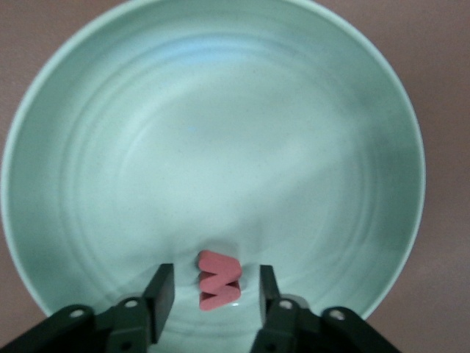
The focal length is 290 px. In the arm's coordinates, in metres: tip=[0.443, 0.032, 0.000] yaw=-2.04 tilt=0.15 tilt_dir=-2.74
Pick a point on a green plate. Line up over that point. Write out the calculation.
Green plate: pixel (245, 130)
Spot straight below the gripper: (218, 281)
Offset right in the image ≈ 0.016 m
Offset up in the image ≈ 0.086 m
Image right, in the arm's axes = (cos(yaw), sin(yaw)) = (cos(-2.04), sin(-2.04)) = (-0.452, -0.892)
Image up, in the arm's axes = (-sin(yaw), cos(yaw)) = (0.892, -0.452)
Move = offset right × image right + offset up × image up = 0.016 × (-0.452, -0.892) + 0.086 × (0.892, -0.452) = (0.069, -0.053) m
Goal = tip + move = (0.443, 0.032) + (0.069, -0.053) = (0.512, -0.021) m
Distance to move = √(0.069² + (-0.053)²) = 0.087 m
Already lined up (within 0.02 m)? 0.087 ≥ 0.02, so no
